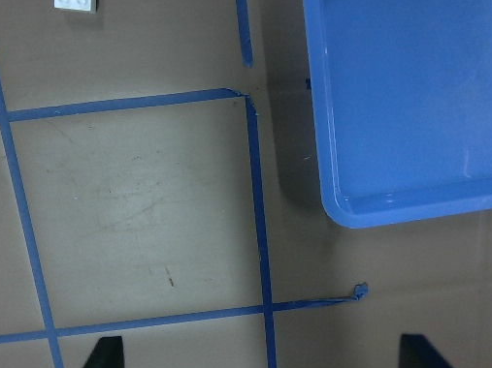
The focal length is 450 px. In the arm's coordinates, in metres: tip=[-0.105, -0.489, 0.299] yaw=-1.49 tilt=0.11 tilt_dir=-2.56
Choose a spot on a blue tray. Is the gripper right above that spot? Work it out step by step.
Blue tray: at (421, 32)
Spot straight below the gripper: (226, 173)
Gap right in the picture ~ 0.191 m
Gap up in the picture ~ 0.135 m
Picture right, in the arm's axes = (cos(yaw), sin(yaw)) = (cos(-1.49), sin(-1.49)) = (0.081, -0.997)
Picture up, in the arm's axes = (-sin(yaw), cos(yaw)) = (0.997, 0.081)
Move = gap right * picture right + gap up * picture up = 0.191 * (0.081, -0.997) + 0.135 * (0.997, 0.081) = (0.150, -0.179) m
Goal = tip + move = (-0.105, -0.489) + (0.150, -0.179) = (0.045, -0.668) m
Distance to move = sqrt(0.150**2 + (-0.179)**2) = 0.234 m
Lined up (within 0.02 m)? 0.234 >= 0.02, so no
